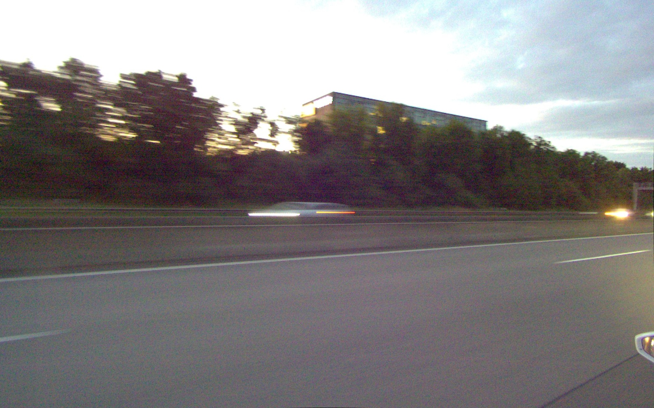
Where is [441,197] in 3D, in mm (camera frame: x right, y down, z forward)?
(17325, -1295, 51642)

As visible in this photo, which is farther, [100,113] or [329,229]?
[100,113]

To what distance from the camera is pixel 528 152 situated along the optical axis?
66.5 m

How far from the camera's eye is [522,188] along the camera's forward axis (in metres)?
57.5

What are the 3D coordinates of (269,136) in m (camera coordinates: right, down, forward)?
(-7.54, -8.47, 42.26)

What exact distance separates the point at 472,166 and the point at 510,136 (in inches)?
583

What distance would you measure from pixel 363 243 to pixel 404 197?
1424 inches

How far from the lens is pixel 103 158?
3057 cm

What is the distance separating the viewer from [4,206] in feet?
70.9

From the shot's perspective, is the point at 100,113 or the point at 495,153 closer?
the point at 100,113

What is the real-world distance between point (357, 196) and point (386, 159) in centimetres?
945

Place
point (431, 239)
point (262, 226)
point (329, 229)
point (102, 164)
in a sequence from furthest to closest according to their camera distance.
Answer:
point (102, 164), point (431, 239), point (262, 226), point (329, 229)

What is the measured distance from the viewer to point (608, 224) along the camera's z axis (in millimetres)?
21043

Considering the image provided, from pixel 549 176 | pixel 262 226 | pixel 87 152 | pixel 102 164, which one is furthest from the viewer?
pixel 549 176

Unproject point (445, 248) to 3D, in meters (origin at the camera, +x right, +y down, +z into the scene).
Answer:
(4.13, 1.44, 11.97)

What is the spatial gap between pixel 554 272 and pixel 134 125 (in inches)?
1276

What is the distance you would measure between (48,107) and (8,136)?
914 cm

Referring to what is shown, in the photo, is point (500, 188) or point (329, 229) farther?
point (500, 188)

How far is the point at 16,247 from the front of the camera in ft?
22.0

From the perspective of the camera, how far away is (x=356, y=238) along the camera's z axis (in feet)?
36.1

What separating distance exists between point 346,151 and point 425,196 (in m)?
15.2

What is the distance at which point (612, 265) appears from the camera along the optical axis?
357 inches

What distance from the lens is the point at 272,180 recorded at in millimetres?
35242
